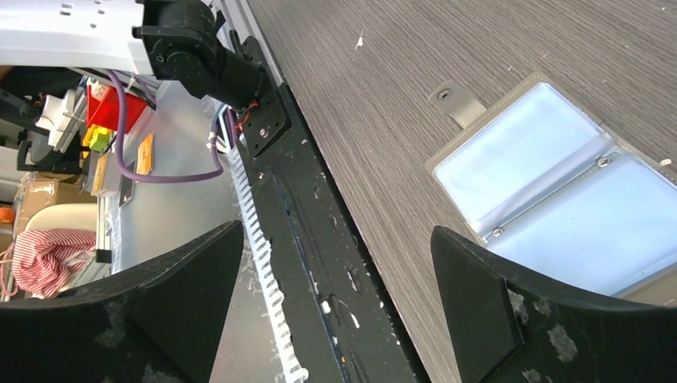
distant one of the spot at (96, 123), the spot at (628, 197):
the spot at (96, 123)
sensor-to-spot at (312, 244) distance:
34.0 centimetres
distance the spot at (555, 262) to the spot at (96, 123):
86.3 centimetres
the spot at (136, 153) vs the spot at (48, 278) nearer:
the spot at (136, 153)
